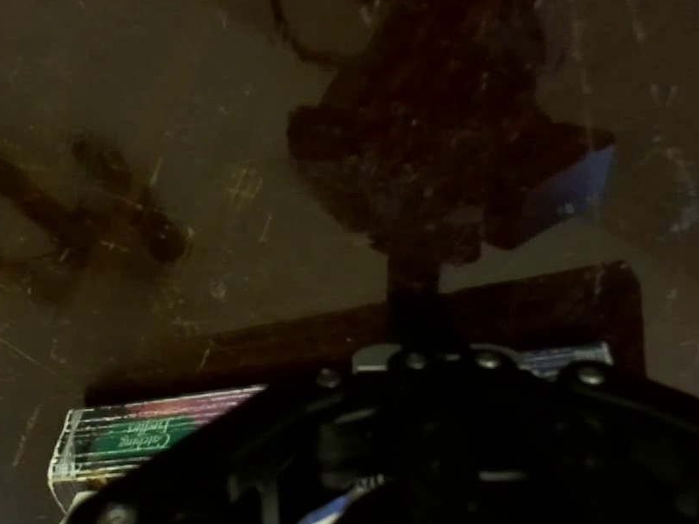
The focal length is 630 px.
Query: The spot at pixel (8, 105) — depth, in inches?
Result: Roughly 6.2 inches from the viewpoint.
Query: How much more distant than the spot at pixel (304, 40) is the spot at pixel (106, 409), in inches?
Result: Depth difference is 2.1 inches.
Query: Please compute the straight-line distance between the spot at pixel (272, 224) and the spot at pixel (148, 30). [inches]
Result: Roughly 2.2 inches in a straight line.
